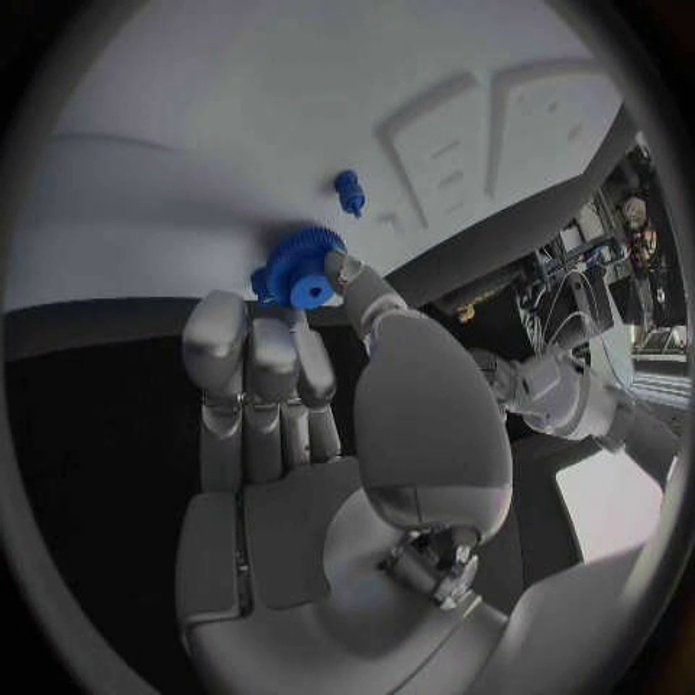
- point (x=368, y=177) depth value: 9.6 cm
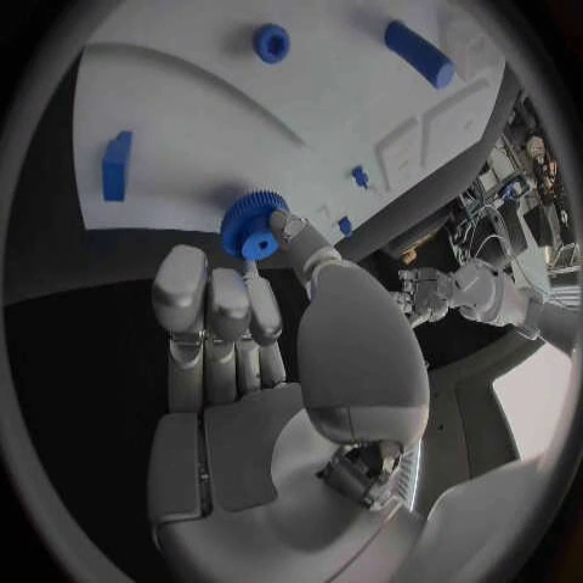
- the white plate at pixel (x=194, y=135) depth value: 7.2 cm
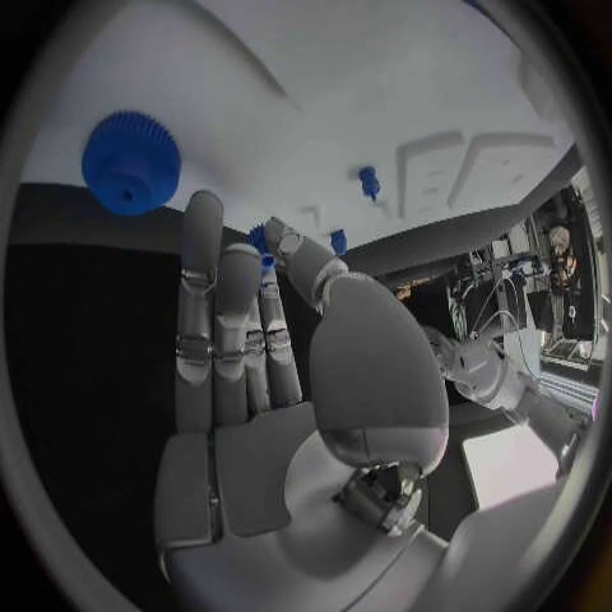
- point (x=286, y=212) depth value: 15.5 cm
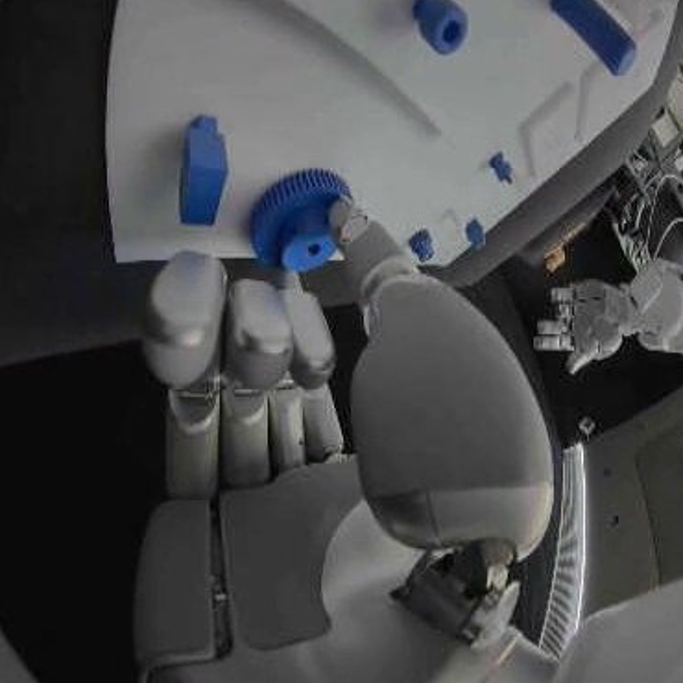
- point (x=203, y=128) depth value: 6.3 cm
